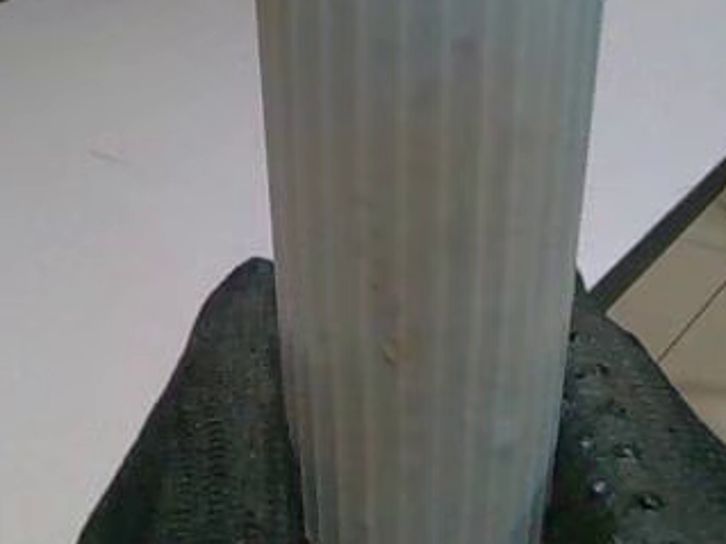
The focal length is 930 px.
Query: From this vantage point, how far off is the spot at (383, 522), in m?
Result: Along the camera's viewing axis, the spot at (383, 522) is 0.069 m out.
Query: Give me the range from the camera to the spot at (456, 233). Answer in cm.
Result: The spot at (456, 233) has a depth from the camera of 6.0 cm.
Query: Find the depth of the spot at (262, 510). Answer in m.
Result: The range from the camera to the spot at (262, 510) is 0.063 m.
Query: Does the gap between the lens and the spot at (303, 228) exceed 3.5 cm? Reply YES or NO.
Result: YES
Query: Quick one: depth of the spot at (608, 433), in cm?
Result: The spot at (608, 433) sits 7.1 cm from the camera.
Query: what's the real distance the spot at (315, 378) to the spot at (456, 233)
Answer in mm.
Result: The Euclidean distance from the spot at (315, 378) to the spot at (456, 233) measures 16 mm.
